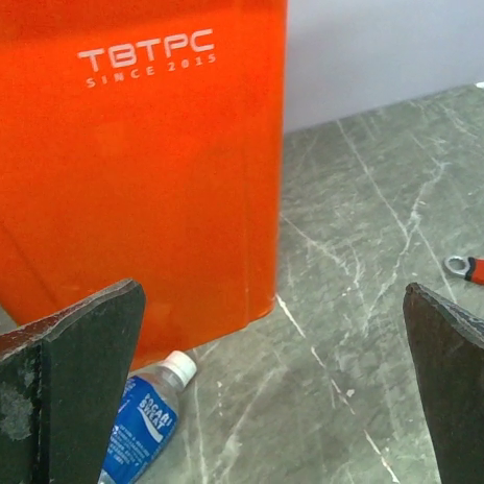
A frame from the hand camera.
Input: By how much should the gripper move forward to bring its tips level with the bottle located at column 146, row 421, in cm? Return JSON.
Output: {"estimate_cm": 3.3}
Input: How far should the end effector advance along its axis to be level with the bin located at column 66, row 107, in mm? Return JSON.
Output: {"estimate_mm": 138}
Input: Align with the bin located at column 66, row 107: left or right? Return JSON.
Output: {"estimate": "left"}
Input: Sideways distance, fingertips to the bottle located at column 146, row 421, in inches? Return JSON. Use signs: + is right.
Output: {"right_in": -4.5}
